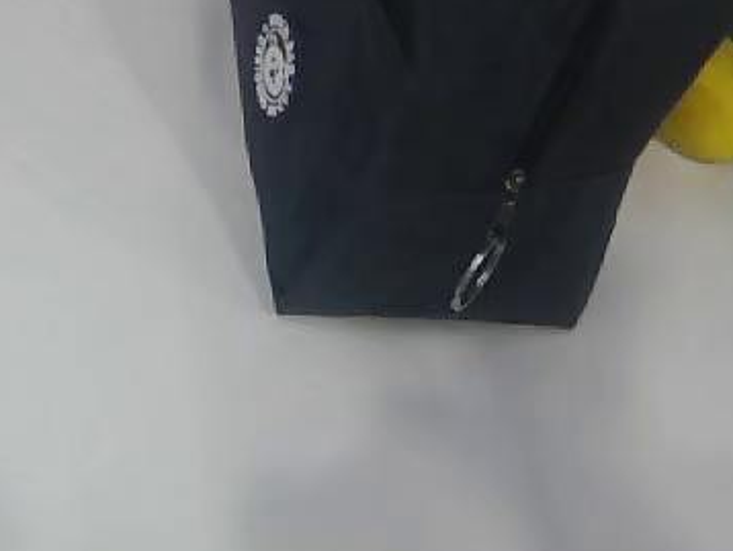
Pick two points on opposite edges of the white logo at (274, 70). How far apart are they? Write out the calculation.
Real span ≈ 3.6 cm
Edges: (274, 15), (274, 115)
Span in pixels = 115 − 15 = 100 px
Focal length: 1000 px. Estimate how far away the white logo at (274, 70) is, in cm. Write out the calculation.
Depth = focal length × real span / span in pixels = 1000 × 3.6 / 100 = 36.0 cm
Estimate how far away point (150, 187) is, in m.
0.42
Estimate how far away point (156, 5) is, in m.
0.47
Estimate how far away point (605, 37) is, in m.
0.29
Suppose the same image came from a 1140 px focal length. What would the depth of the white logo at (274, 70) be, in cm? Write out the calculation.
Depth = focal length × real span / span in pixels = 1140 × 3.6 / 100 = 41.0 cm
